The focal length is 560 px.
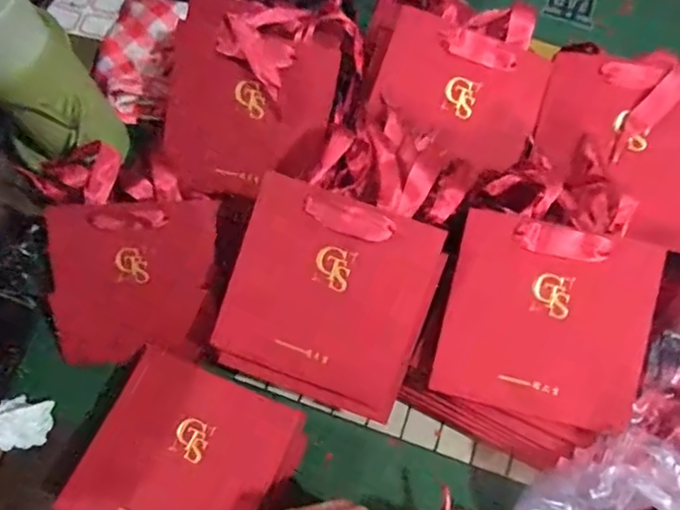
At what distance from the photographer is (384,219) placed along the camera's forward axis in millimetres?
403

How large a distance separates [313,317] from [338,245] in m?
0.06

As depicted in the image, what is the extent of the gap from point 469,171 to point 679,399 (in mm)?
235

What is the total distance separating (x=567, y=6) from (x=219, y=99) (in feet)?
1.39

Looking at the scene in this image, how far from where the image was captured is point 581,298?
40.1 cm

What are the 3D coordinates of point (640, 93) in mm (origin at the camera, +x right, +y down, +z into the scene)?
(234, -126, 446)

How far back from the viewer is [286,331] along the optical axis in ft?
1.35

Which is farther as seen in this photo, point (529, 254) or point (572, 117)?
point (572, 117)

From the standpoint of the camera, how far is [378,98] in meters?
0.47

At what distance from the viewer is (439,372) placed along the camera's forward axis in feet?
1.34

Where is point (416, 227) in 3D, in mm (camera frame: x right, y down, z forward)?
(55, -20, 405)

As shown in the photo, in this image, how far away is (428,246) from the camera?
1.334ft

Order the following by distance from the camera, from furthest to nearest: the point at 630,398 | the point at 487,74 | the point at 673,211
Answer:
the point at 487,74 > the point at 673,211 > the point at 630,398

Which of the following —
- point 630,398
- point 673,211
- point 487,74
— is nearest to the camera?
point 630,398

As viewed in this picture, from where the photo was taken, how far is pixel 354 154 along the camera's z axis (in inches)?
17.96

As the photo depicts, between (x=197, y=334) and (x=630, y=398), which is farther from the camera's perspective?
(x=197, y=334)

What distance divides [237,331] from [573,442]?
0.25 metres

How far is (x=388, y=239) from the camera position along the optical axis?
40.4cm

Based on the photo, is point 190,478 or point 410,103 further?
point 410,103

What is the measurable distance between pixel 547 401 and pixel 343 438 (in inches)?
6.71

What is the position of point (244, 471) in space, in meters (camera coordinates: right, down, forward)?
(-0.073, 0.165, 0.418)

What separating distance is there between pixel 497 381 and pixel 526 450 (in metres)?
0.05

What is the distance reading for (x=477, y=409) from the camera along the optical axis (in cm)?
40.4
